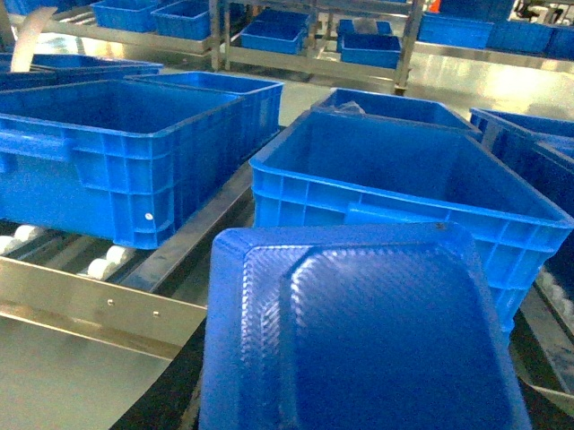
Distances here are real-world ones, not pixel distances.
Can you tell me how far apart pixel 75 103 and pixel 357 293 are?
2.712 feet

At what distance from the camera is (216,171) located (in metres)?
0.680

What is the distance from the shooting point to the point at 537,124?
3.511 feet

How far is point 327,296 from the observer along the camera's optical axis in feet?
0.225

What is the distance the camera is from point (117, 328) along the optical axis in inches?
17.06

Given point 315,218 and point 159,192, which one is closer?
point 315,218

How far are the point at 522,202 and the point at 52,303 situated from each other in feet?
1.894

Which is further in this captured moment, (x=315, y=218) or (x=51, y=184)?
(x=51, y=184)

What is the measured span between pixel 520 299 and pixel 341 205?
21.4cm

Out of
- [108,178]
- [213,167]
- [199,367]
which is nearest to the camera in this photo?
[199,367]

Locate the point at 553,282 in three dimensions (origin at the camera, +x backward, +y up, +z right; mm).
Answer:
(-543, -90, 390)

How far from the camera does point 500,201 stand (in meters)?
0.484

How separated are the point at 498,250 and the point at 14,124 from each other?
0.563 meters

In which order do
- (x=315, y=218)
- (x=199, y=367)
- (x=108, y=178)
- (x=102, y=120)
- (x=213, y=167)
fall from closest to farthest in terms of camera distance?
(x=199, y=367) < (x=315, y=218) < (x=108, y=178) < (x=213, y=167) < (x=102, y=120)

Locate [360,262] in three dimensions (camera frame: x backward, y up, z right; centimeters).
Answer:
(-7.1, -0.8, 1.3)

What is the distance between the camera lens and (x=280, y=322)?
0.219 feet

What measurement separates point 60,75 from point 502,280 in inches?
38.56

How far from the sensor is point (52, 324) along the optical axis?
0.456 m

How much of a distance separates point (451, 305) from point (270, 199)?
0.321 meters

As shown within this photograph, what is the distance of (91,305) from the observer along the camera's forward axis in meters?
0.424

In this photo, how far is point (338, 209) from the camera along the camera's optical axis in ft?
1.187

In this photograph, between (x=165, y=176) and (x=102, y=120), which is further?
(x=102, y=120)

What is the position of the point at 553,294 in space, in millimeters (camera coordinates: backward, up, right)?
(-519, -102, 372)
